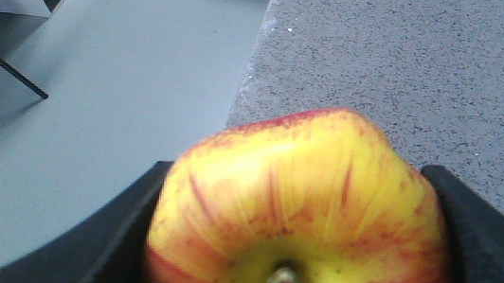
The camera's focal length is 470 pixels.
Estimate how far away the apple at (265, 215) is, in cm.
9.5
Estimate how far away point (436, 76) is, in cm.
53.9
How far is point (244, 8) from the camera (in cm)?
191.3
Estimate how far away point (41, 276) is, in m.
0.070
